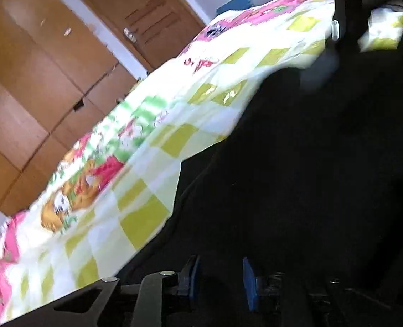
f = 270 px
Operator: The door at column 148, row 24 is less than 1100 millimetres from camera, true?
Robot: Nope.
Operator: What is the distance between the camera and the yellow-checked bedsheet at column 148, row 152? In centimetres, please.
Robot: 46.1
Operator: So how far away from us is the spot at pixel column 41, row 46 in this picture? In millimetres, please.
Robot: 1712
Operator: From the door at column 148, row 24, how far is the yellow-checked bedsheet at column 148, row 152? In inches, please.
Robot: 102.0
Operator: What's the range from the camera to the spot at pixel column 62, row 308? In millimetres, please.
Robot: 69
